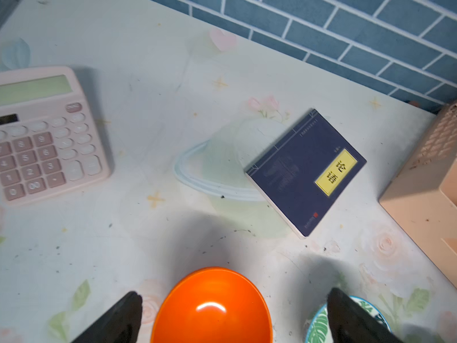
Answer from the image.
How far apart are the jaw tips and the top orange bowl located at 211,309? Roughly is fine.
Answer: I estimate 17 cm.
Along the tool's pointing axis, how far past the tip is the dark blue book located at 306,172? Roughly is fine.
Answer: Still 22 cm.
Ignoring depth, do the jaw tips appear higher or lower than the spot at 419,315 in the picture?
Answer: The jaw tips are higher in the picture.
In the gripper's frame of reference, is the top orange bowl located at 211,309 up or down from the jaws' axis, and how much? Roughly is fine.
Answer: It's 15 cm down in the gripper's frame.
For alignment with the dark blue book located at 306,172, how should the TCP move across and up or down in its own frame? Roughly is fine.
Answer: Go 12 cm right and 4 cm down.
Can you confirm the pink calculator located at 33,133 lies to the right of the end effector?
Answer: Nope
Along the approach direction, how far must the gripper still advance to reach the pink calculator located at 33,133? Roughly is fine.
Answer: I'd say 17 cm.
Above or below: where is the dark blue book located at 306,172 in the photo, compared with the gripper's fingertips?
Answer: In the photo, the dark blue book located at 306,172 is above the gripper's fingertips.
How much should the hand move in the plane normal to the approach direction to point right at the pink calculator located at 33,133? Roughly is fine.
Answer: Shift 25 cm left and 3 cm up.
